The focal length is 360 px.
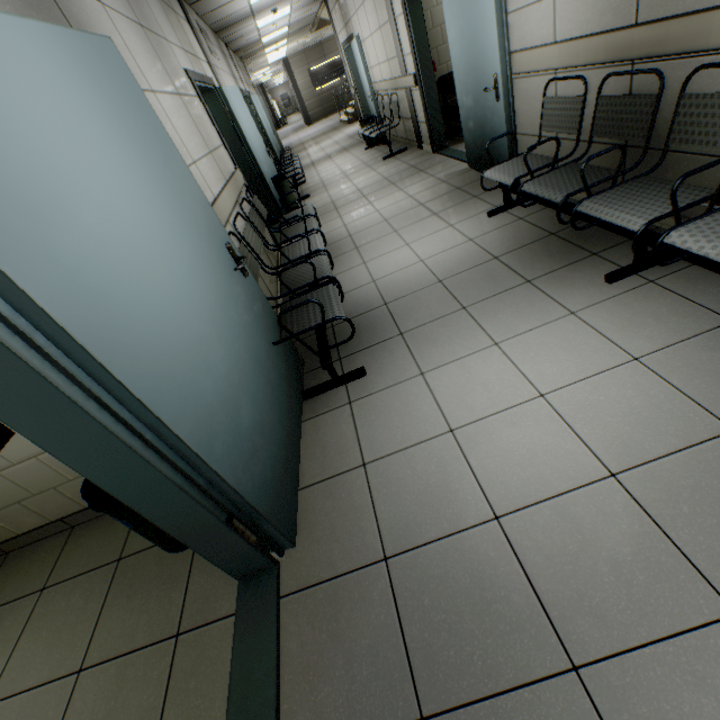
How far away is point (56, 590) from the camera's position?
2037 millimetres

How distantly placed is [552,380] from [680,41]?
77.9 inches

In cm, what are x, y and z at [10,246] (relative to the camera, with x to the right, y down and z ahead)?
(-82, -27, 85)

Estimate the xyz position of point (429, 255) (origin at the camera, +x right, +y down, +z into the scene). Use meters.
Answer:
(0.67, -1.01, 3.50)

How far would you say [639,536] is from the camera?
4.24 ft

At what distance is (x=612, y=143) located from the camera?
270 cm

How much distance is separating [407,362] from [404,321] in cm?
50

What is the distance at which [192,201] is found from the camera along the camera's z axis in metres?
1.87

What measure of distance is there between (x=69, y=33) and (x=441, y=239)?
3.02m

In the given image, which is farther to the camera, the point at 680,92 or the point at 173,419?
the point at 680,92

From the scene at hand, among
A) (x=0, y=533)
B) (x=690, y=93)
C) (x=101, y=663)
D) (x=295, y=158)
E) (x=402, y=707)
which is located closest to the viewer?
(x=402, y=707)

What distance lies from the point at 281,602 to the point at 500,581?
91 centimetres

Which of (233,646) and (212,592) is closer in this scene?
(233,646)

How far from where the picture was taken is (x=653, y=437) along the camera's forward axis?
1527 mm

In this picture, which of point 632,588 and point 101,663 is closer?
point 632,588

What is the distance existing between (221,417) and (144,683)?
1.17 meters

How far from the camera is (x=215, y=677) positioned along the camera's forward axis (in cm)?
143

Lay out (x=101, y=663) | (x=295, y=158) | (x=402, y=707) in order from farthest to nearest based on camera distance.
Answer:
(x=295, y=158) > (x=101, y=663) > (x=402, y=707)

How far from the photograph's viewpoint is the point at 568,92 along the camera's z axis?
292 centimetres

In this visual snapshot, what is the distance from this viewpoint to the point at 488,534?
4.82 ft

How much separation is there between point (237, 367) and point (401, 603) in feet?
4.02

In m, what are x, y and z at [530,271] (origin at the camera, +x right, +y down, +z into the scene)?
(1.29, -0.67, 2.72)

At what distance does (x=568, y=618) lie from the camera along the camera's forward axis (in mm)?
1195
